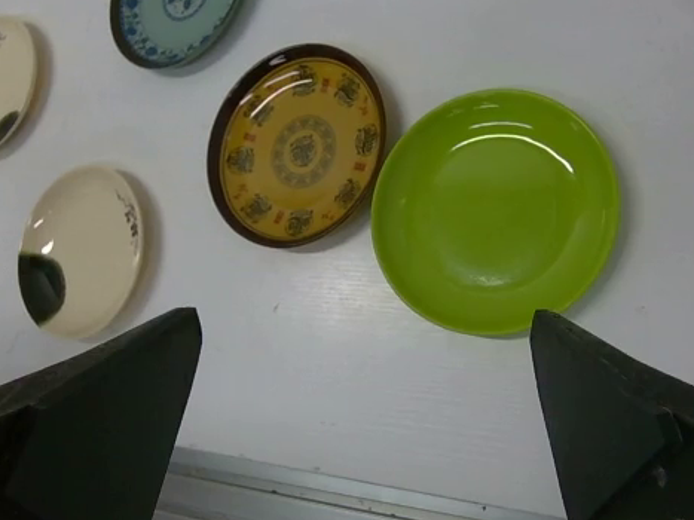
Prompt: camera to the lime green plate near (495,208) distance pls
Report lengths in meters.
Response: 0.356m or so.

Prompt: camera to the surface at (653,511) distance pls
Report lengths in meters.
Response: 0.080m or so.

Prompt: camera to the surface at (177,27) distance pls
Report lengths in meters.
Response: 0.506m or so.

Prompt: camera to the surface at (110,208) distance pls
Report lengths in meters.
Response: 0.518m or so.

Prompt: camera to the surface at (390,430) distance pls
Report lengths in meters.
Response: 0.374m or so.

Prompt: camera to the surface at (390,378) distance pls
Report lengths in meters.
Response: 0.378m or so.

